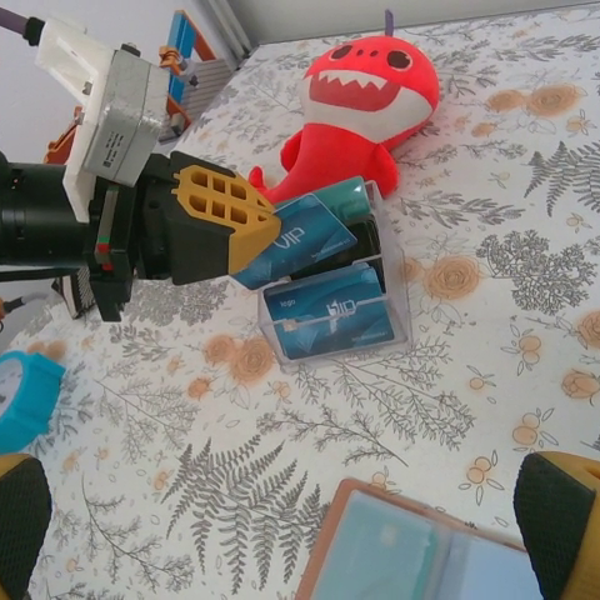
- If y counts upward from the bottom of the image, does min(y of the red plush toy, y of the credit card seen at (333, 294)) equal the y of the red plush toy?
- No.
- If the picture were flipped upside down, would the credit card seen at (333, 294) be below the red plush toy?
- No.
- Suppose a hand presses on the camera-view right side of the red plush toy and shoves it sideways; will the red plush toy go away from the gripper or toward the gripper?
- Toward the gripper.
